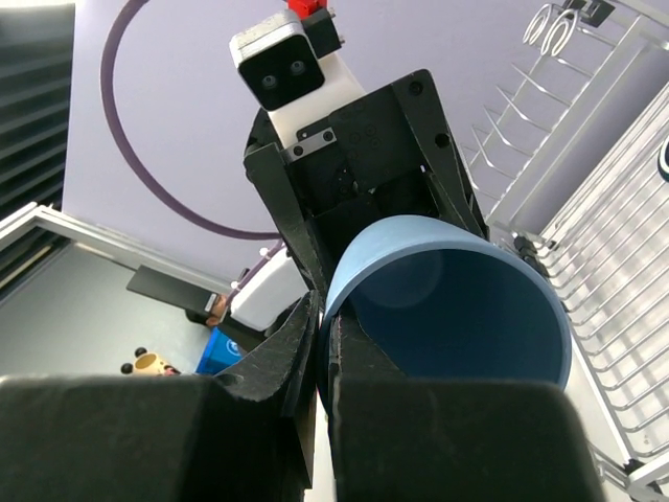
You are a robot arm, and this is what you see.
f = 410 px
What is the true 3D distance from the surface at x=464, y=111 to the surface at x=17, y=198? ~3.377 m
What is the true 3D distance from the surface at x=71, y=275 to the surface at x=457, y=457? ~4.189 m
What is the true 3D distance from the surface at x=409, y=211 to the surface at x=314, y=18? ~0.121 m
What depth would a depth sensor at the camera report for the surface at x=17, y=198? ~2.906 m
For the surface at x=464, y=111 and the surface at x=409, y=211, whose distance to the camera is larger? The surface at x=464, y=111
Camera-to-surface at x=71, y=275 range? ~3.498 m
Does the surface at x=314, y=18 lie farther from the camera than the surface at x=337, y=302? Yes
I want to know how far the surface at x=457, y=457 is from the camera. ~0.030 m
